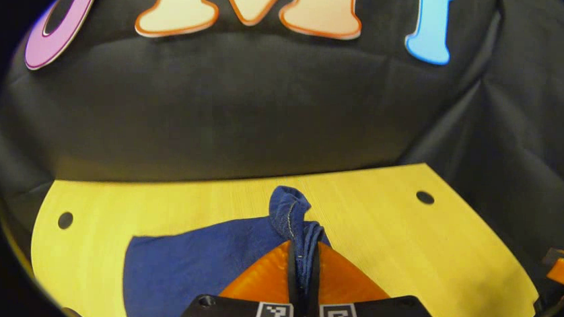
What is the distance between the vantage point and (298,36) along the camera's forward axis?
0.26 meters

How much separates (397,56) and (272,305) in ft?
1.33

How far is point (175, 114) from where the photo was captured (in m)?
0.31

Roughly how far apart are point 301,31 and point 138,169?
0.40 m

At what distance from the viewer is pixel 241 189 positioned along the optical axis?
1.346 ft

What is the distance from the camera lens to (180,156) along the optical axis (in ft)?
1.20

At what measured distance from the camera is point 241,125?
1.135 feet

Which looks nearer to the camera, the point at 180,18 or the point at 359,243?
the point at 180,18

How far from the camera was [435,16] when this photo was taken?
238 mm

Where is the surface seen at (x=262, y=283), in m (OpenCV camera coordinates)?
(-0.011, 0.065, 0.084)

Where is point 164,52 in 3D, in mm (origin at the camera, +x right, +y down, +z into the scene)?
(-169, -165, 233)

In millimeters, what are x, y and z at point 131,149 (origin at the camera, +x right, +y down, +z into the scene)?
(-284, -19, 332)

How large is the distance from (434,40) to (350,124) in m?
0.27

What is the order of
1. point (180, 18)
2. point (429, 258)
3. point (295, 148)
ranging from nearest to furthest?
1. point (180, 18)
2. point (429, 258)
3. point (295, 148)

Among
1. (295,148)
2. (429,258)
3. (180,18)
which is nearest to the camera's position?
(180,18)

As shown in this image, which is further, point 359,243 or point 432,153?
point 432,153

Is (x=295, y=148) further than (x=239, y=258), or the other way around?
(x=295, y=148)

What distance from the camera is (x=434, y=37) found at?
10.59 inches

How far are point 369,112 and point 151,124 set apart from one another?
39.0cm

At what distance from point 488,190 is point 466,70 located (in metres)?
0.39

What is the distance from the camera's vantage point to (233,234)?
0.30 meters

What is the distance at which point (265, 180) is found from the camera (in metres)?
0.44

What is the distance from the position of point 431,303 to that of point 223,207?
15.30 inches
